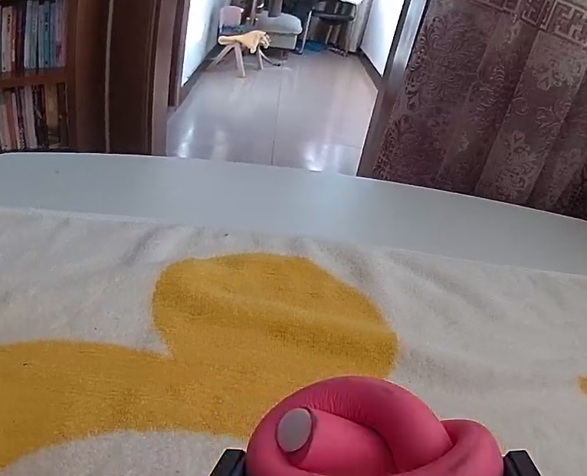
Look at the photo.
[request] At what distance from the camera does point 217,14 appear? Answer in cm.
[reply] 330.5 cm.
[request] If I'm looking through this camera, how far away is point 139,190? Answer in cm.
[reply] 42.5 cm.
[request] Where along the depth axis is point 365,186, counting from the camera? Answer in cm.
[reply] 48.7 cm.
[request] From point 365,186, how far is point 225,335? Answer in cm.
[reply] 26.7 cm.
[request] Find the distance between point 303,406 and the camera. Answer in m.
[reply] 0.106 m.
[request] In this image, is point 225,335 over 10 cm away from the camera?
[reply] Yep.
